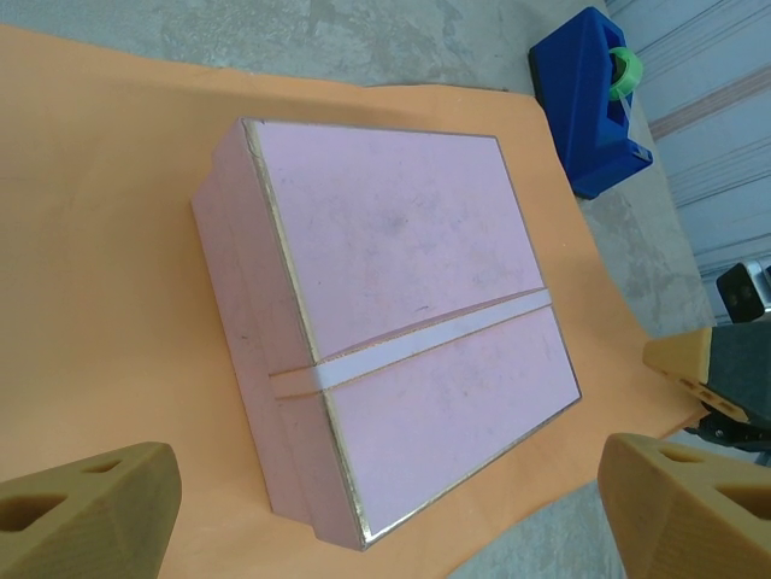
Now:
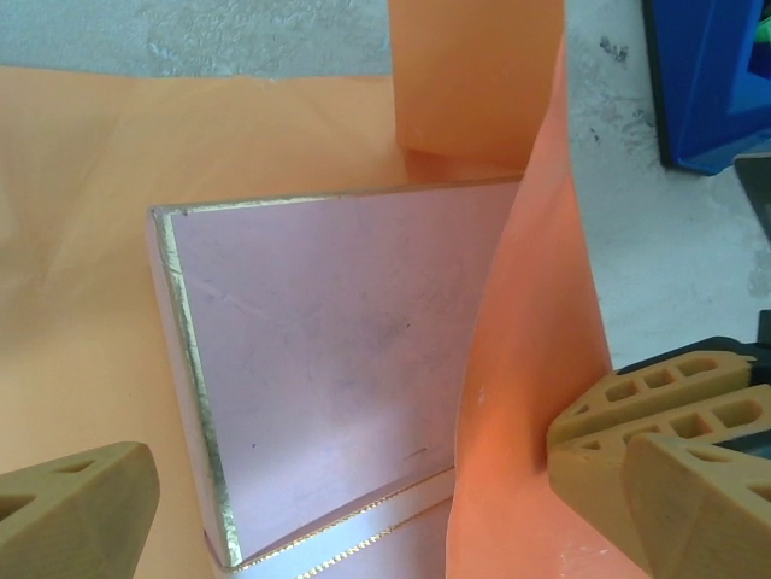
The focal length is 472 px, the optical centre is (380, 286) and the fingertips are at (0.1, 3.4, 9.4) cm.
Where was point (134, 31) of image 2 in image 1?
[151, 23]
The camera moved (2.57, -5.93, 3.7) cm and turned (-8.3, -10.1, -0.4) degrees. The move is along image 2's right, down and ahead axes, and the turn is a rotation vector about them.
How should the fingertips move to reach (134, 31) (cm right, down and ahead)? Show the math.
Same point in image 1: (151, 23)
Lens distortion: small
With the camera's turn undone = (151, 23) rotated by (8.3, 10.1, 0.4) degrees = (233, -54)
Shift in x = 233 - 134 = 99 px
Pixels from centre = 233 - 380 = -147 px
Depth = (focal length · move right - pixels from centre · move ahead) / shift = (472 · 2.57 - (-147) · 3.7) / 99 = (1213.04 - (-543.9)) / 99 = 1756.94 / 99 = 17.7 cm
Right of the camera ≈ -9.4 cm
Down from the camera ≈ -9.7 cm
From the fingertips = (right, down, depth) - fingertips = (-9.4, -9.7, 17.7) - (0.1, 3.4, 9.4) = (-9.5, -13.1, 8.3) cm
Between the fingers? no
